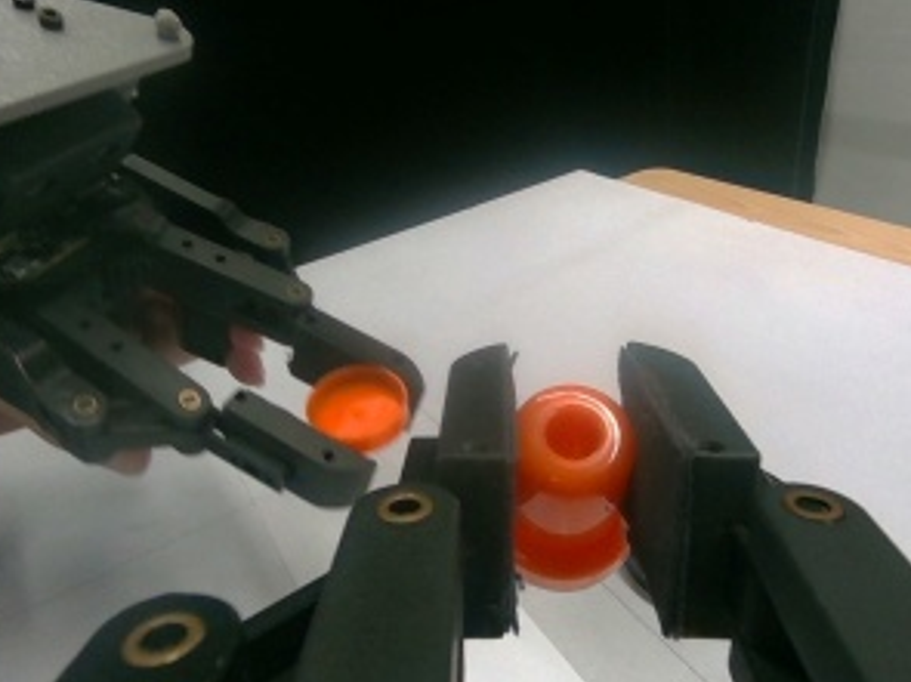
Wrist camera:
Operator: For the cap at x=356, y=405, is its width over 1 cm?
(A) Yes (B) No
Robot: A
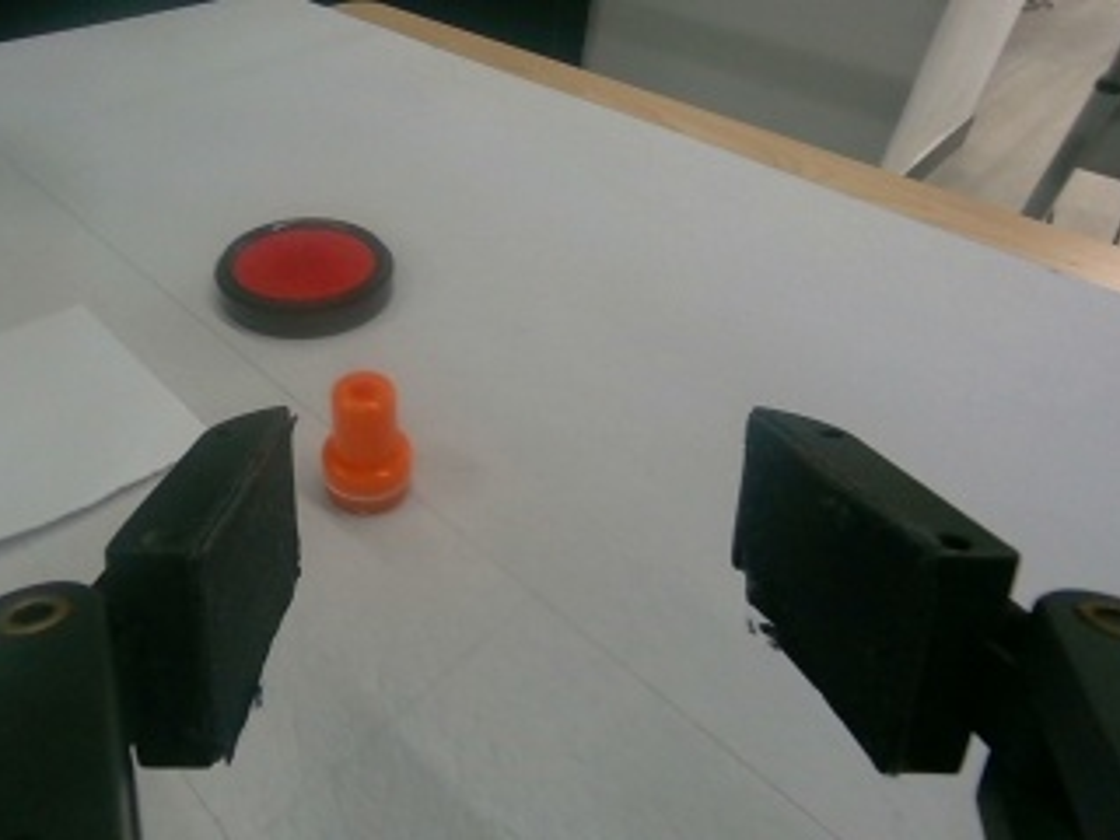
Operator: For the small orange stamp at x=365, y=442, is its width over 4 cm?
(A) Yes (B) No
Robot: B
